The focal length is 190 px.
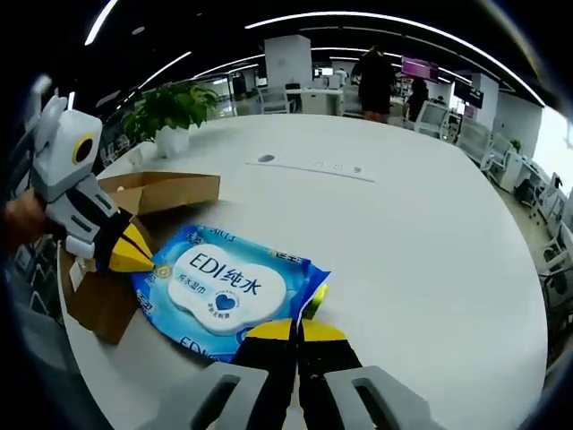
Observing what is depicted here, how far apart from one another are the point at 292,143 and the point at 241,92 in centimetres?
574.9

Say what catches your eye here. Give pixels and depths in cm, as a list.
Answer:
- round white table [403, 242]: 22.7 cm
- potted plant [166, 107]: 42.9 cm
- wipes pack [226, 283]: 14.2 cm
- flat socket strip [313, 167]: 38.1 cm

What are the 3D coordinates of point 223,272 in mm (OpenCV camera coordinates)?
(-61, 36, 150)

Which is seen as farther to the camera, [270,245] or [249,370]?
[270,245]

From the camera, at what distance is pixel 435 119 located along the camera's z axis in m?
1.546

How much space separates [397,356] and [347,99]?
3.110 meters

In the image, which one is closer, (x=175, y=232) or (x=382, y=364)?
(x=382, y=364)

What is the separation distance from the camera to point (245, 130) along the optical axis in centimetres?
67.4

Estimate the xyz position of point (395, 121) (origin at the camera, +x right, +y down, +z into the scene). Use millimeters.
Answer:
(1354, -1472, 1988)

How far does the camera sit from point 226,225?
0.886 feet

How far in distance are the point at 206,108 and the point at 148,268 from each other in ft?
2.030

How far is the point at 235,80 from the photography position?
4.191 metres

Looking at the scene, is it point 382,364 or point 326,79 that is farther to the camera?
point 326,79

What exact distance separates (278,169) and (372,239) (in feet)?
0.808

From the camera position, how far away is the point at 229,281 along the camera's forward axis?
0.143 m

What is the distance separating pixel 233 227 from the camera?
0.265 m

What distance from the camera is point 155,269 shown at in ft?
0.475

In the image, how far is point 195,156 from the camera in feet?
1.701
